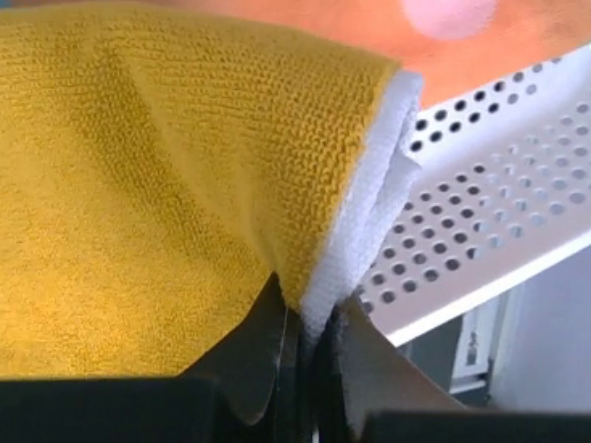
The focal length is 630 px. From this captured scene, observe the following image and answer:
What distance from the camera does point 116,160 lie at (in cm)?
15.4

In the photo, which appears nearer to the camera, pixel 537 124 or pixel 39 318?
pixel 39 318

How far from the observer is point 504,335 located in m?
0.506

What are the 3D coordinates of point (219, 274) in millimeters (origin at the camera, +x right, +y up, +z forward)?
(-19, -13, 162)

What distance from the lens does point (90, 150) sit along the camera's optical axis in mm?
154

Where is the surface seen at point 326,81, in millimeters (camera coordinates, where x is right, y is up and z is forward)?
(6, 27, 119)

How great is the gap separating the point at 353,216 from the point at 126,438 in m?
0.084

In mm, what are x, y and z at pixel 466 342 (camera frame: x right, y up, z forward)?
(127, -90, 466)

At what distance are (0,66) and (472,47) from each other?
19.8cm

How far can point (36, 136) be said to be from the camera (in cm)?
15.3

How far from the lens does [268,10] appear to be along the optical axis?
9.61 inches

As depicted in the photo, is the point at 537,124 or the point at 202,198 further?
the point at 537,124

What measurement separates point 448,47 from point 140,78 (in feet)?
0.566

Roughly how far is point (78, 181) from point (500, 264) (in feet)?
0.669

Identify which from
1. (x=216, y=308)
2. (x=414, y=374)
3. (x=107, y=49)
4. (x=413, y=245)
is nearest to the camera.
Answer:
(x=414, y=374)

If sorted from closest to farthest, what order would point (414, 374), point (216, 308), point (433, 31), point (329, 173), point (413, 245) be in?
1. point (414, 374)
2. point (329, 173)
3. point (216, 308)
4. point (433, 31)
5. point (413, 245)

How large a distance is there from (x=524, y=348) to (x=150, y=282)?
420mm

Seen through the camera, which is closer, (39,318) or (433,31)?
(39,318)

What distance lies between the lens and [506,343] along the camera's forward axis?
51.0 cm

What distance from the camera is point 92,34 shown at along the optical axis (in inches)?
5.56

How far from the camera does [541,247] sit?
29.2cm

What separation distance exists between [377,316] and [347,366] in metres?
0.213

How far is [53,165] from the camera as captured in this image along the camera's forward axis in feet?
0.511
